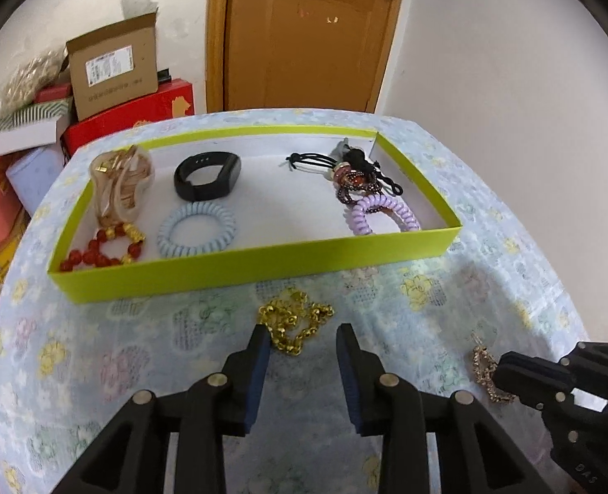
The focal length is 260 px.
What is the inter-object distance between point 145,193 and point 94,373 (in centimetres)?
15.3

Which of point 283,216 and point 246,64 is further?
point 246,64

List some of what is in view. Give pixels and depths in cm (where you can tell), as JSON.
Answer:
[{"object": "purple coil tie", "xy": [381, 212]}, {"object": "blue coil tie", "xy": [198, 227]}, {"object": "gold chain bracelet", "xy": [292, 322]}, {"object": "green tray", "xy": [263, 267], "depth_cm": 13.7}, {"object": "black band", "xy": [205, 175]}, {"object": "red bead bracelet", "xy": [102, 250]}]

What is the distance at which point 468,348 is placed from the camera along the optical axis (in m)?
0.13

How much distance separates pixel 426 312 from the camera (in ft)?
0.48

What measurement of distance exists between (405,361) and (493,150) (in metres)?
1.22

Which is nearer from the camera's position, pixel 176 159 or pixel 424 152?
pixel 176 159

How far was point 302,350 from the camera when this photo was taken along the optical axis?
12.3 centimetres

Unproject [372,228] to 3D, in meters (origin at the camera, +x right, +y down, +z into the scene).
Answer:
(0.052, -0.014, 0.187)

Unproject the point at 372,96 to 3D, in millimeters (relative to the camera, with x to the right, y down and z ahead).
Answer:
(372, -825, 1185)

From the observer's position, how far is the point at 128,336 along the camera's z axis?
111 mm

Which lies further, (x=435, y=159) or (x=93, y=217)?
(x=435, y=159)

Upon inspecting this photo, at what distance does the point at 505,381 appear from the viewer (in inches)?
3.92

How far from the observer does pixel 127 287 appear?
0.12 metres

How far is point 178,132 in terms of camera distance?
10.95 inches

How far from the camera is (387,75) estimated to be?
1.12 meters

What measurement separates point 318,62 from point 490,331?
3.661 ft

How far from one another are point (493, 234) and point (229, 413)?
284 mm
